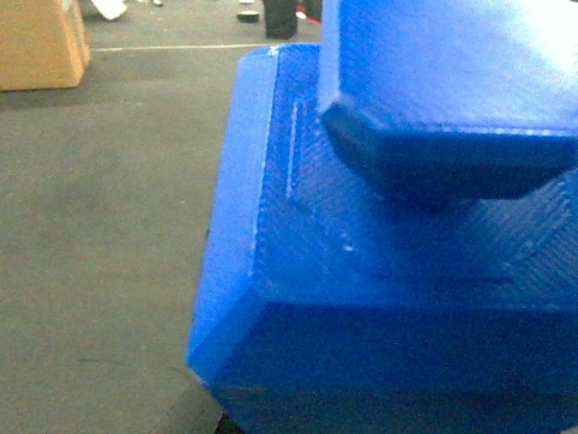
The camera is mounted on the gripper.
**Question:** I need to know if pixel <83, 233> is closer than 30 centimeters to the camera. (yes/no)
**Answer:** No.

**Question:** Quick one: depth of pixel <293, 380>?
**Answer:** Its depth is about 6.2 centimeters.

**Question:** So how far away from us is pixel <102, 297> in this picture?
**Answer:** I'd say 44.4 centimeters.

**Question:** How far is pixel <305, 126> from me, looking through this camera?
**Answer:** The depth is 6.6 centimeters.

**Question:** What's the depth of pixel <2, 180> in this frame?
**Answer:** That's 65.6 centimeters.

